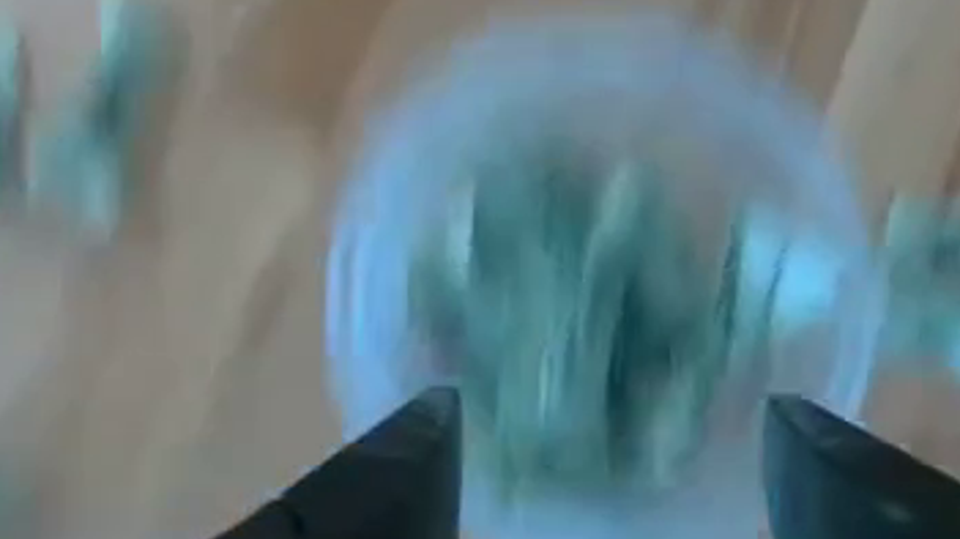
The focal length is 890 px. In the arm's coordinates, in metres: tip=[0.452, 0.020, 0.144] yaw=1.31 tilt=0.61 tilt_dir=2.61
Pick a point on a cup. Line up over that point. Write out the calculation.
Cup: pixel (608, 307)
Going straight down, the gripper lands at: (530, 465)
Gap right in the image ≈ 0.016 m
Gap up in the image ≈ 0.032 m
Image right, in the arm's axes = (cos(yaw), sin(yaw)) = (cos(1.31), sin(1.31)) = (0.258, 0.966)
Image up, in the arm's axes = (-sin(yaw), cos(yaw)) = (-0.966, 0.258)
Move = gap right · image right + gap up · image up = 0.016 · (0.258, 0.966) + 0.032 · (-0.966, 0.258) = (-0.027, 0.024) m
New position = tip + move = (0.452, 0.020) + (-0.027, 0.024) = (0.425, 0.044) m
Length of the move = √((-0.027)² + 0.024²) = 0.036 m
Lined up before the move (within 0.02 m)? 0.036 ≥ 0.02, so no
